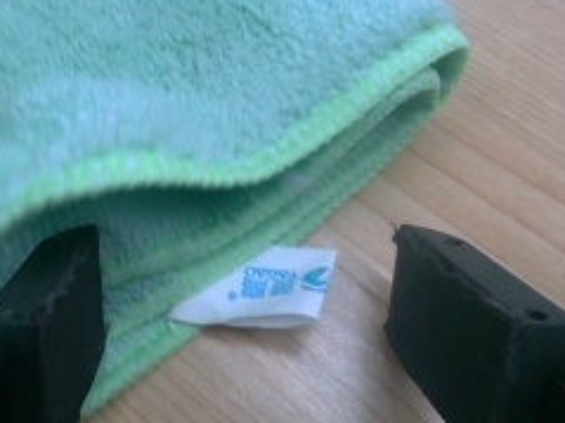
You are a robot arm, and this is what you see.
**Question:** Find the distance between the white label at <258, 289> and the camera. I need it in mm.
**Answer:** 95 mm

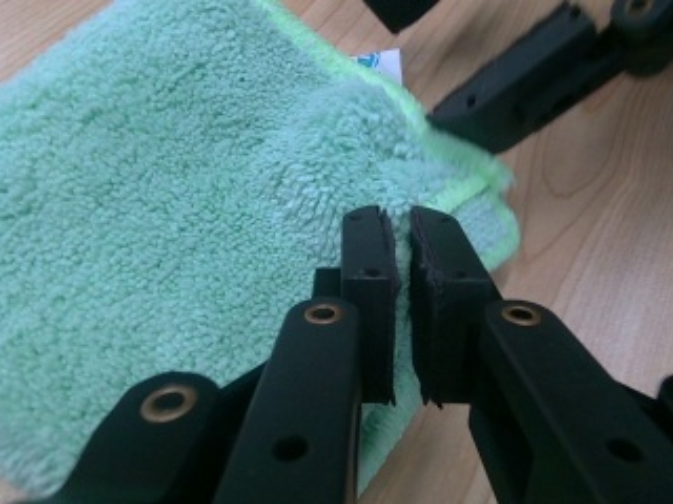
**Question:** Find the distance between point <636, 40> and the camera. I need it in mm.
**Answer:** 94 mm

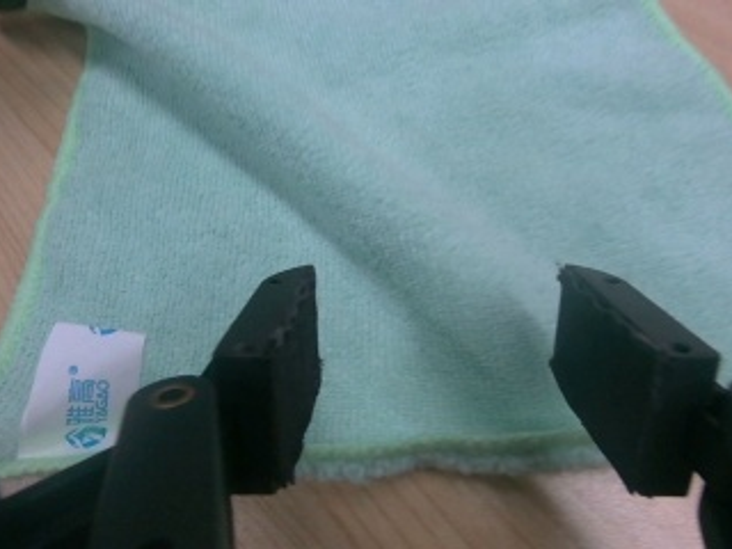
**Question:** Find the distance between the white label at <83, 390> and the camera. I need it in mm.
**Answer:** 145 mm

